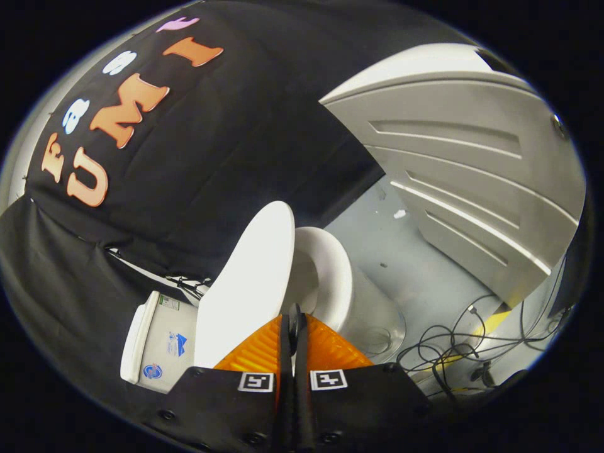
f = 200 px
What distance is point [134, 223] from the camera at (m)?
0.839 metres.
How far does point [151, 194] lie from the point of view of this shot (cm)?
79.3 centimetres.
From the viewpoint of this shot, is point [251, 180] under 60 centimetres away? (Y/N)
N.
